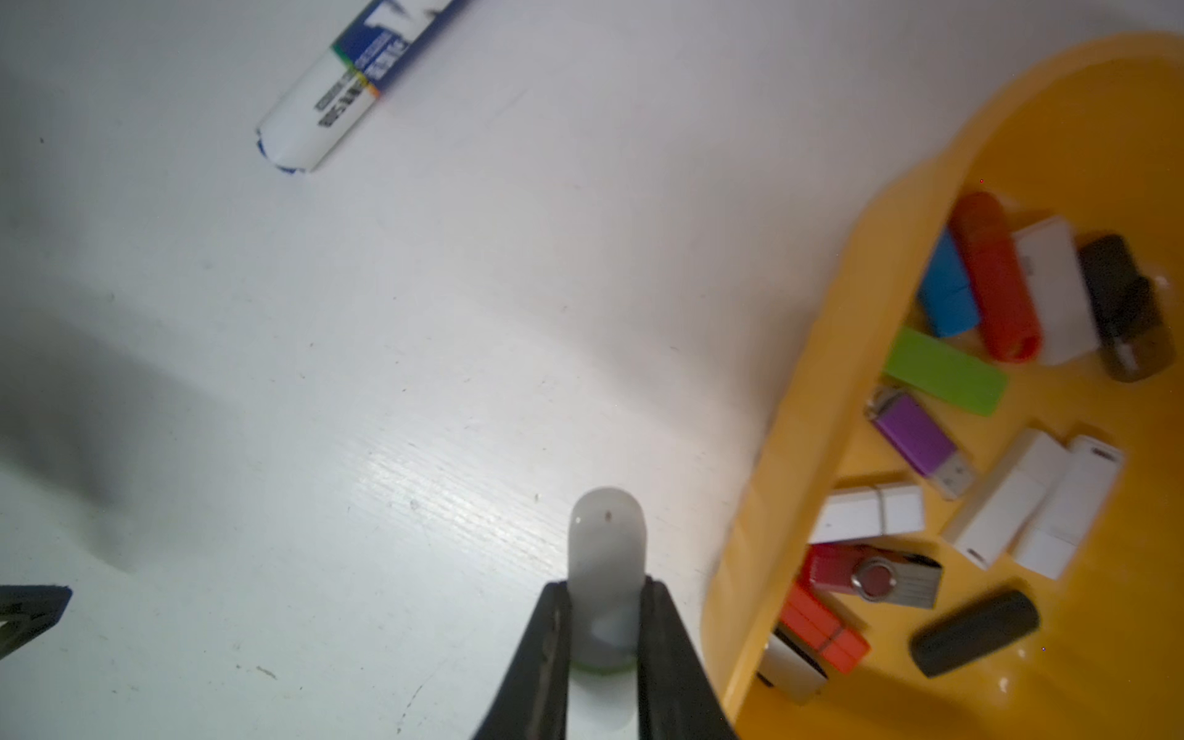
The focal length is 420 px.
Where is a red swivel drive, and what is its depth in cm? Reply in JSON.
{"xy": [1009, 327], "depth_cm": 15.6}
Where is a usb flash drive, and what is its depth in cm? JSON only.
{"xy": [898, 414], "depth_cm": 16.2}
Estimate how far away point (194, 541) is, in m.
0.183
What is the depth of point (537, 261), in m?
0.167
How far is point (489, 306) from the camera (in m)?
0.169
